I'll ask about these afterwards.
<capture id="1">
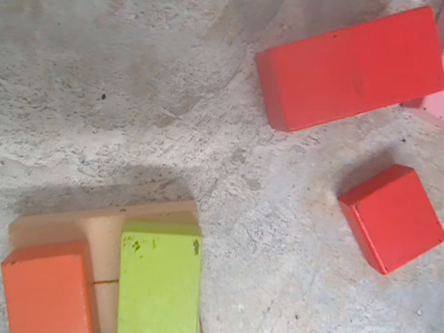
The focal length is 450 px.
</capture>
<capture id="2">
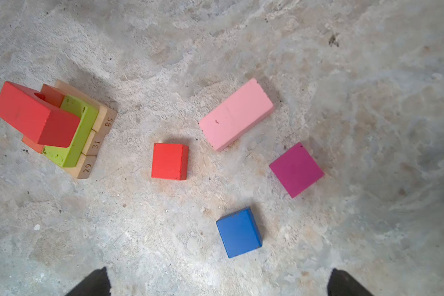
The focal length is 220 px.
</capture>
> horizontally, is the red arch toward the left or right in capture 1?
Right.
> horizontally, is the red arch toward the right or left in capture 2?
Left.
